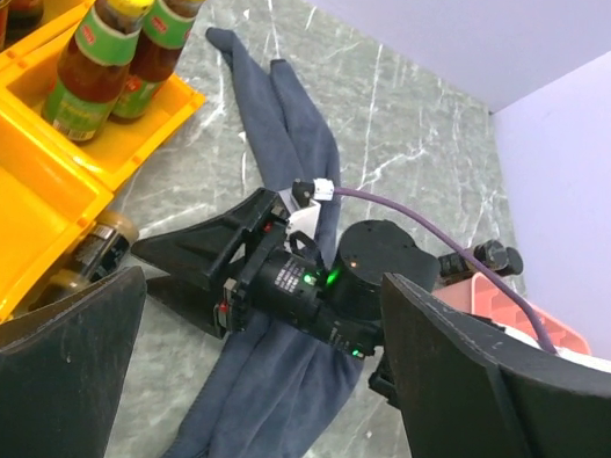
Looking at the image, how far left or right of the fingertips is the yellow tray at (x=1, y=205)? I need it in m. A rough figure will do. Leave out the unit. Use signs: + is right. -0.23
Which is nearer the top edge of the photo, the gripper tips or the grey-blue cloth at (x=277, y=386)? the gripper tips
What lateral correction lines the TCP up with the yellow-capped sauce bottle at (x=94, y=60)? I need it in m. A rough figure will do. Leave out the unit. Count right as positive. -0.13
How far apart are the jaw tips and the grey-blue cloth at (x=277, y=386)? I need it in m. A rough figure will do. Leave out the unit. 0.34
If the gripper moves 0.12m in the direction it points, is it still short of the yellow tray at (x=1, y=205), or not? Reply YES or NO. YES
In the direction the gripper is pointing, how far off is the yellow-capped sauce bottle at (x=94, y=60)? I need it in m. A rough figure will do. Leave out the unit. 0.22
